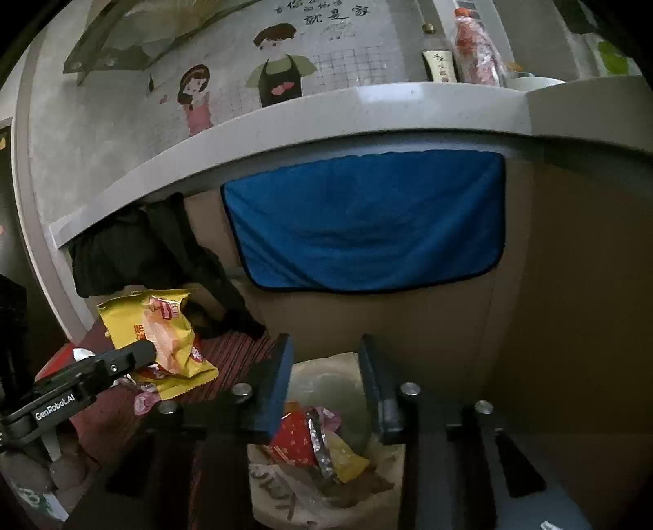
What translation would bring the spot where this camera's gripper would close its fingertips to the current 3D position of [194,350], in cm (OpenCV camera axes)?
(-10.9, 2.5, 5.2)

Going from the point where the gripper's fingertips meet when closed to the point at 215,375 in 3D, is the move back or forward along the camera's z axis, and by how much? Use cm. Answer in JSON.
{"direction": "forward", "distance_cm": 6.5}

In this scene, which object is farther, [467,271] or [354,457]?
[467,271]

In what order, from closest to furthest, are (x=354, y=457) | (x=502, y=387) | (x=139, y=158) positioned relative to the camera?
(x=354, y=457) → (x=502, y=387) → (x=139, y=158)

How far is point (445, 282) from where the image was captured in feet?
0.969

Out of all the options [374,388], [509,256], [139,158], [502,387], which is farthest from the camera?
[139,158]

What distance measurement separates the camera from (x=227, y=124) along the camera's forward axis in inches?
9.47

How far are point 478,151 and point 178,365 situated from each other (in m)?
0.361

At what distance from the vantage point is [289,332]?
1.326 ft

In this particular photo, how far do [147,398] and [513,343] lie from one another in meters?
0.565

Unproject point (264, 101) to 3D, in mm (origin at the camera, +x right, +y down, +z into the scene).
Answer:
(-216, -619, 713)

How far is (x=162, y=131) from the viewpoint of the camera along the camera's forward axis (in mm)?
831

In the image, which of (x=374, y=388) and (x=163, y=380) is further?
(x=163, y=380)

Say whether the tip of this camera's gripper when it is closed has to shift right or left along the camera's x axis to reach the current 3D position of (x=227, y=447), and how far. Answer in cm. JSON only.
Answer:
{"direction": "left", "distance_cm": 3.0}

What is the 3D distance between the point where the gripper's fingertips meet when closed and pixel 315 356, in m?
0.305

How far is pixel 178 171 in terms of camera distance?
0.285 meters

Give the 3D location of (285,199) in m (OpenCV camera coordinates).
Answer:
(-0.047, -0.093, 0.291)

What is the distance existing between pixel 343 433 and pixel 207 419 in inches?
10.07

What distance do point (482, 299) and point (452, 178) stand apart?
0.175 m

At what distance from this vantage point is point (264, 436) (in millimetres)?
67

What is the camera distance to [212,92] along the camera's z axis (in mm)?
715

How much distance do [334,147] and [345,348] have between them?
0.297 m

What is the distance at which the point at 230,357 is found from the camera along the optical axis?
0.369 meters

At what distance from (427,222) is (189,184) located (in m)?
0.334

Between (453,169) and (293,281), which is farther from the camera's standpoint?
(293,281)

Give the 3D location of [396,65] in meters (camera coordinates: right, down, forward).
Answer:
(0.227, -0.668, 0.562)

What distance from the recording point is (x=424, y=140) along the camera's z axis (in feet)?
0.777
